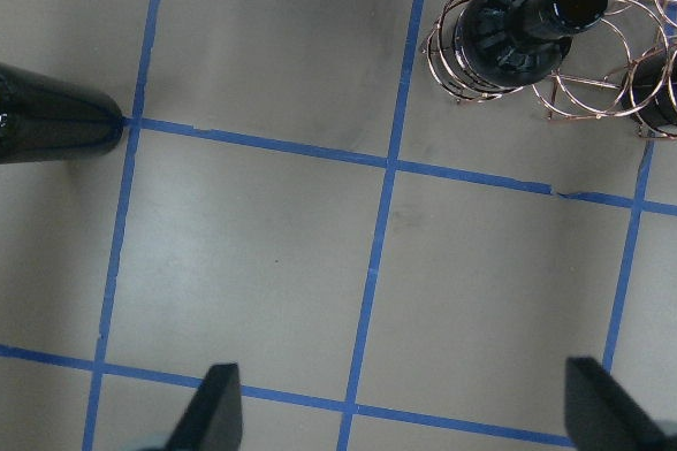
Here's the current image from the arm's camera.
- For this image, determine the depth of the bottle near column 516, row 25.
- Approximately 12.2 inches
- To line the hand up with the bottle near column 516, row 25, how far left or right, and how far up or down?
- Right: 3.1 inches, up: 5.2 inches
